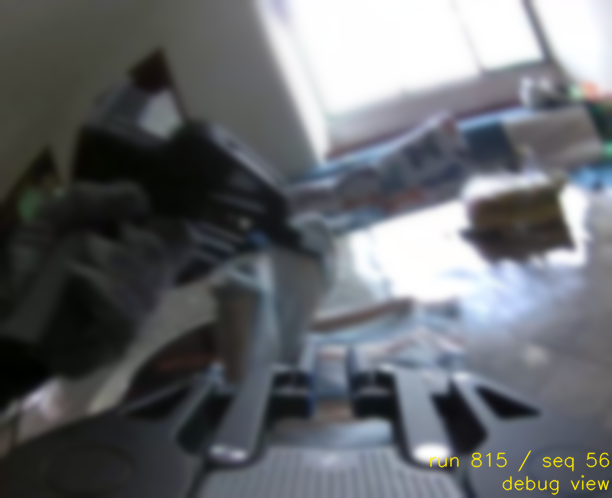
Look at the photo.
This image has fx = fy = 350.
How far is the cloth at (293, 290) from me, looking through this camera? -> 0.23 meters.
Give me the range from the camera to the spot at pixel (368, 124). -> 2.59 meters.
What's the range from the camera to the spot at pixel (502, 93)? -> 2.20 meters.
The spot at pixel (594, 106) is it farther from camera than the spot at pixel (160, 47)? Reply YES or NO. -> NO.
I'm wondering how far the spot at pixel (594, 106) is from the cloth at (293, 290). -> 2.28 meters.
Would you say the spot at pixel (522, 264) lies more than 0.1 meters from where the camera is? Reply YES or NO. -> YES.
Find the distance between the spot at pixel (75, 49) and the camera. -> 2.29 meters.
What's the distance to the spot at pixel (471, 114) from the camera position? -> 2.10 meters.
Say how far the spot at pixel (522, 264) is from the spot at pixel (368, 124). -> 2.50 meters.
